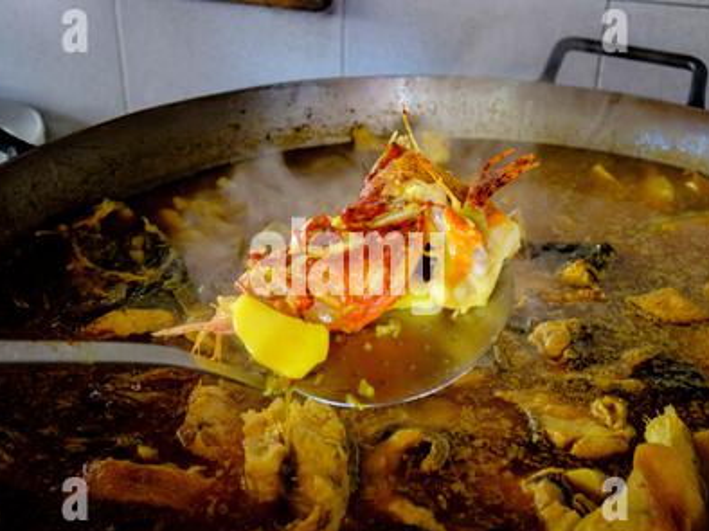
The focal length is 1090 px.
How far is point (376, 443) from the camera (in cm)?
64.1
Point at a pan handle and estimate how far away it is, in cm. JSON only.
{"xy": [636, 56], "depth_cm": 92.0}
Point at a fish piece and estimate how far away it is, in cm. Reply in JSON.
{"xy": [155, 486], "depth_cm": 60.9}
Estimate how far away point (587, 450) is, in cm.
63.4
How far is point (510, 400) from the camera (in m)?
0.669
